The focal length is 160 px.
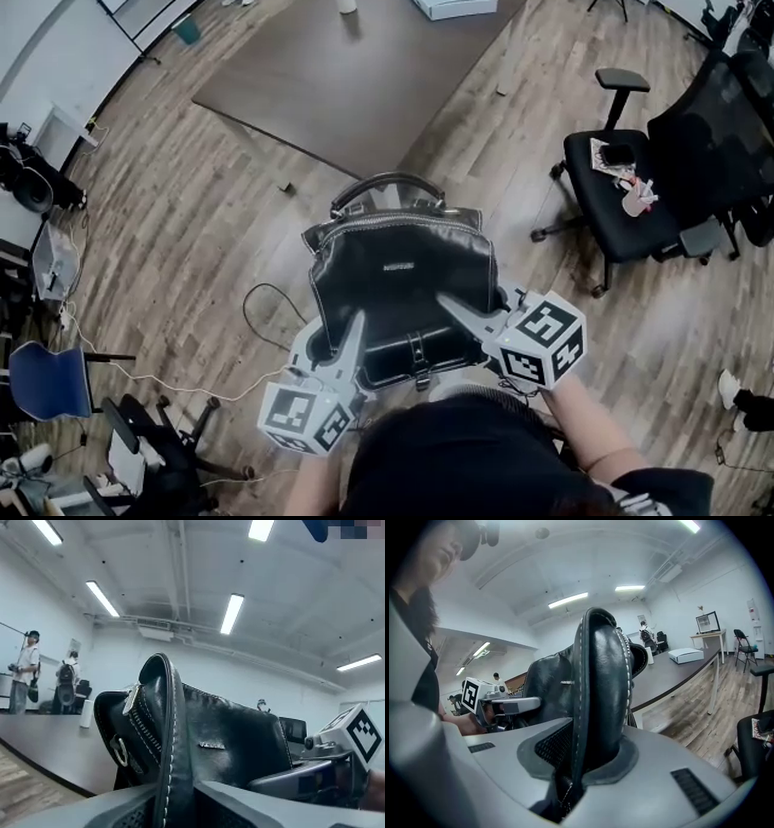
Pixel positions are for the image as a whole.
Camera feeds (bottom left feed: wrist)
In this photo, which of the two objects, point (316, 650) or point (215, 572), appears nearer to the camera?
point (215, 572)

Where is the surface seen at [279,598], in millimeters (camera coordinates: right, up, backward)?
(1870, 1657, -3194)

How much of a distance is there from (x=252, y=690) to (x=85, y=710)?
4325mm

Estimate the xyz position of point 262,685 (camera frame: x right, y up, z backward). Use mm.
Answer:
(2049, -298, -4498)

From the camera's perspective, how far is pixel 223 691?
4.444 metres

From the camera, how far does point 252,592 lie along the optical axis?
3253mm

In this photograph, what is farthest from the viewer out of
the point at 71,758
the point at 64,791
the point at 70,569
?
the point at 70,569

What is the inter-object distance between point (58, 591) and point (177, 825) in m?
5.039

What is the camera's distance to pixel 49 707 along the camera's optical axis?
10.393 ft

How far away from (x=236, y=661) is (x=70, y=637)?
4851 millimetres

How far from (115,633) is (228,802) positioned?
5628mm

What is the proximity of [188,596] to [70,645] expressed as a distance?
11.566ft

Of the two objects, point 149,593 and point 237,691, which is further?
point 237,691

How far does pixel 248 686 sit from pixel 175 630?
2587 millimetres

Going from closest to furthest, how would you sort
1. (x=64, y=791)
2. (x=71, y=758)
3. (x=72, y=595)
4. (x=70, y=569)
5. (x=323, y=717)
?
(x=64, y=791) < (x=71, y=758) < (x=70, y=569) < (x=72, y=595) < (x=323, y=717)

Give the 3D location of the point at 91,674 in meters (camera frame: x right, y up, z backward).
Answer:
(-3.213, 0.088, -4.564)

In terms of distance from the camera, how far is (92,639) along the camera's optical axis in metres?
4.866

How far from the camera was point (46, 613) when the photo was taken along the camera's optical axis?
2902 mm

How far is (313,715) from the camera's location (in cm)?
432.6

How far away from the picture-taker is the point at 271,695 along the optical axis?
174.75 inches

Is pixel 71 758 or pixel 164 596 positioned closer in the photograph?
pixel 71 758

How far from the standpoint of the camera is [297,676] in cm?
459.0

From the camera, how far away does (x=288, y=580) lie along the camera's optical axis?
2692 millimetres
